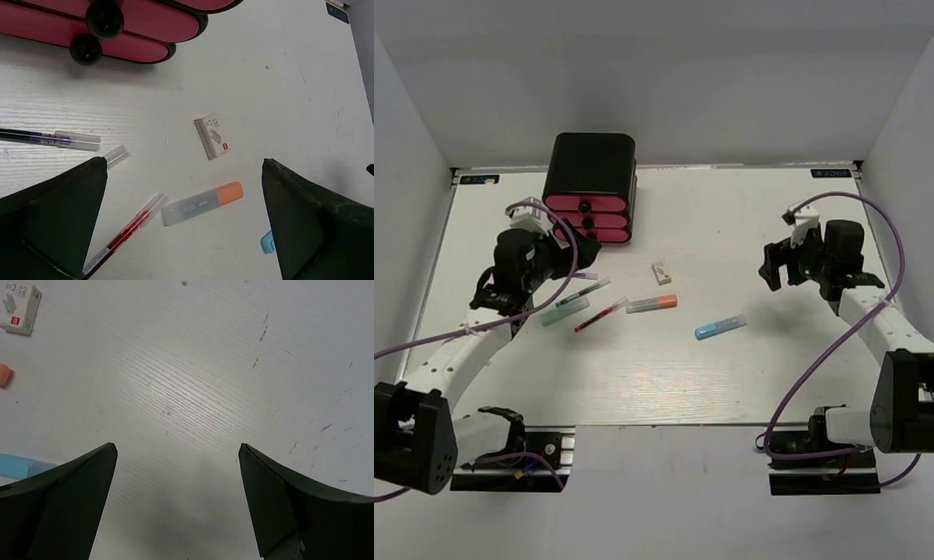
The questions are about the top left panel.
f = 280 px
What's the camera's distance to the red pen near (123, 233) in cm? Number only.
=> 29.4
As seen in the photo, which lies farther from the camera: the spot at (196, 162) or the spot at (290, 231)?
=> spot at (196, 162)
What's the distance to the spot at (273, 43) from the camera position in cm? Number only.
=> 51.2
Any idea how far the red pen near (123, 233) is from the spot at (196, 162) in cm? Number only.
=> 12.7
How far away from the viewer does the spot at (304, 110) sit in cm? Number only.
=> 52.8
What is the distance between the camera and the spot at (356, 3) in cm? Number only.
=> 74.5
